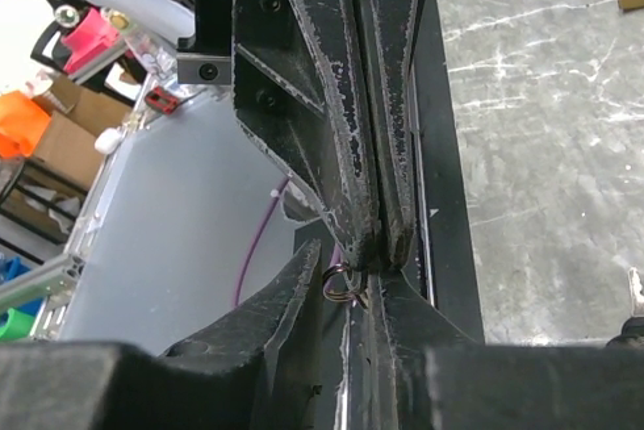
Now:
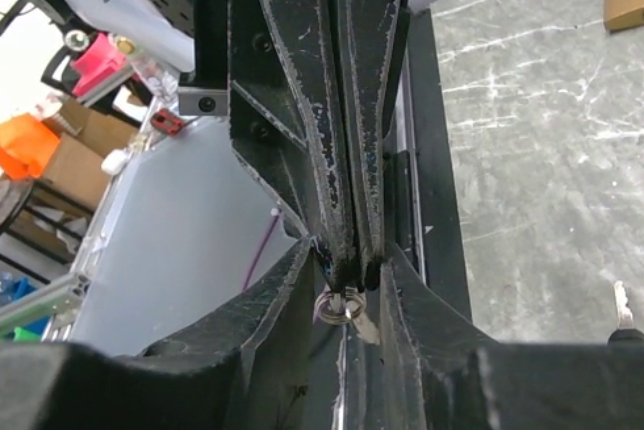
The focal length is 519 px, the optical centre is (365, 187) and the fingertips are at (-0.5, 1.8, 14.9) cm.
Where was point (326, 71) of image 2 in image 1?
[346, 27]
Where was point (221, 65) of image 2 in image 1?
[224, 28]
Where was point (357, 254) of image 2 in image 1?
[383, 228]
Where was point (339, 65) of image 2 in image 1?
[360, 20]
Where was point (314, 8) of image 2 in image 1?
out of view
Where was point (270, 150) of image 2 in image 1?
[277, 121]
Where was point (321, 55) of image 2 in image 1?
[340, 9]
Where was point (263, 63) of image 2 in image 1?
[271, 25]
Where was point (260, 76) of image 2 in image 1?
[268, 39]
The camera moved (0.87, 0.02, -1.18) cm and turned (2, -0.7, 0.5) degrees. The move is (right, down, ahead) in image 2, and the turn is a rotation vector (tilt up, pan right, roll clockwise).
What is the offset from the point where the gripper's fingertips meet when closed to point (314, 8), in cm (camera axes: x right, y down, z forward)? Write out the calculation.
Match in image 1: out of view, so can't triangulate
Depth ≈ 13.5 cm
Right of the camera = (x − centre x) × depth / focal length = (314 − 365) × 13.5 / 519 = -1.3 cm
Down from the camera = (y − centre y) × depth / focal length = (8 − 187) × 13.5 / 519 = -4.7 cm
From the fingertips = (right, down, depth) − fingertips = (-1.3, -4.7, 13.5) − (-0.5, 1.8, 14.9) = (-0.8, -6.5, -1.4) cm
Between the fingers? no
